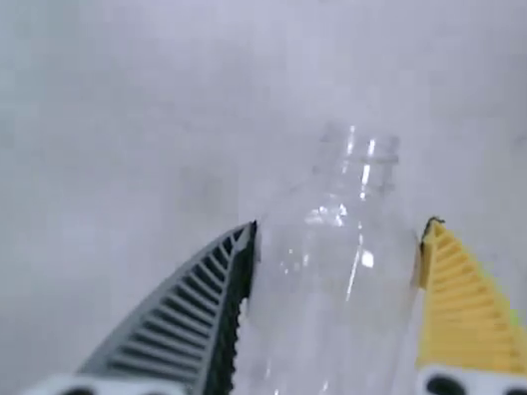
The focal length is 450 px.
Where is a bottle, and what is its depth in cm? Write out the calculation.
Position in the image: (334, 287)
Edge pixels: (258, 261), (416, 274)
Size in the image = √((416 − 258)² + (274 − 261)²) = 159 px
Physical size ≈ 4.1 cm
Depth = focal length × physical size / size in the image = 450 × 4.1 / 159 = 11.6 cm
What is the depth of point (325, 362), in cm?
11.5
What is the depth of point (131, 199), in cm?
16.6
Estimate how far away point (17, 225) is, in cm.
16.7
